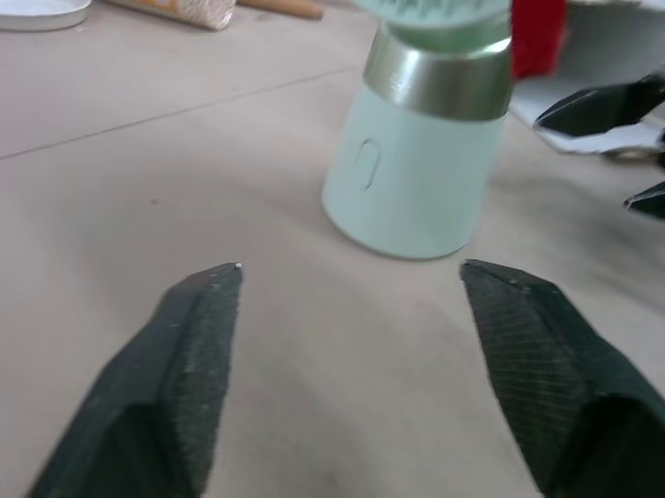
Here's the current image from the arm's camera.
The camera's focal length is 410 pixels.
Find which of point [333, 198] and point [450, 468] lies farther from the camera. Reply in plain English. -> Point [333, 198], by depth.
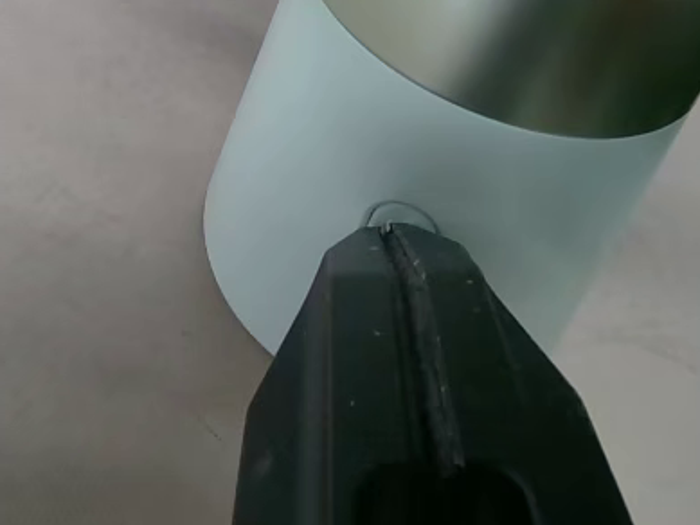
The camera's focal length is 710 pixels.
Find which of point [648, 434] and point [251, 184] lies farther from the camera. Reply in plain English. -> Point [648, 434], by depth.
